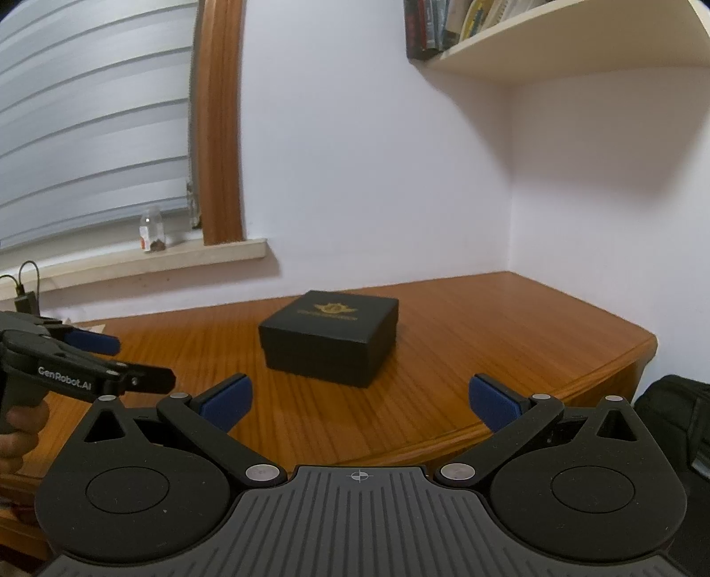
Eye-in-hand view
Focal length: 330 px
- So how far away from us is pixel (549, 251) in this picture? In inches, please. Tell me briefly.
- The range from the camera to pixel (549, 251) is 24.8 in.
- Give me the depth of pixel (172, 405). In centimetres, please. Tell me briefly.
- The z-distance from the camera to pixel (172, 405) is 7.8 cm.
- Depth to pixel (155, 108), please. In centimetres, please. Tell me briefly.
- Pixel (155, 108) appears at a camera distance of 48.6 cm.
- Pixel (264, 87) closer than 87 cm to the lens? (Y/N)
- Y
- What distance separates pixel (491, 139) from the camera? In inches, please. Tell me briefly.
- Looking through the camera, pixel (491, 139) is about 25.5 in away.
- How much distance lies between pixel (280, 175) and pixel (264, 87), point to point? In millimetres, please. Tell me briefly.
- In the real scene, pixel (280, 175) and pixel (264, 87) are separated by 170 mm, point to point.
